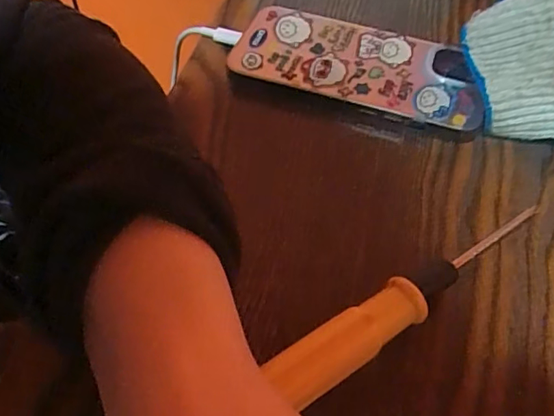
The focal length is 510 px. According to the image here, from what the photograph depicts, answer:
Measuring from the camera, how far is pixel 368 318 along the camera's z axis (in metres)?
0.187

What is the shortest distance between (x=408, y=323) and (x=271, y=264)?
63 millimetres

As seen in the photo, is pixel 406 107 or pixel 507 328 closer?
pixel 507 328

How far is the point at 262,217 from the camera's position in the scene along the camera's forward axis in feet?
0.773

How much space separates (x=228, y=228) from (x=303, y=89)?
5.46 inches

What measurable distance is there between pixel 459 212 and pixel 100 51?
0.590 feet

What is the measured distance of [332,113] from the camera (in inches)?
10.79

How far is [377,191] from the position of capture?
249mm

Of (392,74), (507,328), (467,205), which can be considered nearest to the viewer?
(507,328)

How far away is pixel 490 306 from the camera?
0.213m

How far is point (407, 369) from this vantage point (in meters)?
0.194

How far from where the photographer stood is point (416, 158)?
260 mm

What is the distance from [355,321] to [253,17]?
0.646 ft

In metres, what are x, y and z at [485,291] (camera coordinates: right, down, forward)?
(0.090, 0.036, 0.217)

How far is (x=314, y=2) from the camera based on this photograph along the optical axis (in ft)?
1.128

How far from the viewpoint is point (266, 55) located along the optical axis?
29.0cm

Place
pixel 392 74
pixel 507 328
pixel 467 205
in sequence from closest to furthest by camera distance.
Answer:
pixel 507 328
pixel 467 205
pixel 392 74

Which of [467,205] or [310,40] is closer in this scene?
[467,205]

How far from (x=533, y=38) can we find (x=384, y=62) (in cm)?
7.5

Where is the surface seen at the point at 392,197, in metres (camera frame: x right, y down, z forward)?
(0.056, -0.005, 0.247)

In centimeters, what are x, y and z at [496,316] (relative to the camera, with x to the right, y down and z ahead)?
(9.1, 4.5, 21.0)

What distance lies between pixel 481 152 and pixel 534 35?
0.059 meters

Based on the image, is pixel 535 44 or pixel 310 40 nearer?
pixel 535 44
